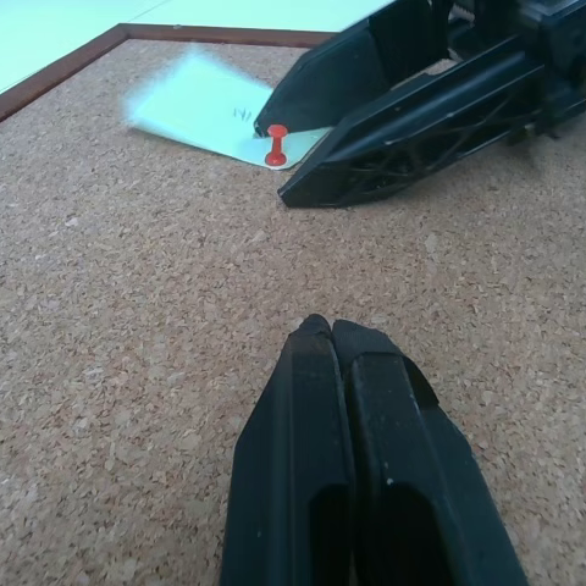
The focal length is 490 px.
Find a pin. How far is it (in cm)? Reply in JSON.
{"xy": [277, 143], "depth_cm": 16.4}
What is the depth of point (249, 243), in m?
0.14
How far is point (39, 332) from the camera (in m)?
0.12
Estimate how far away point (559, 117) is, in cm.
13.2
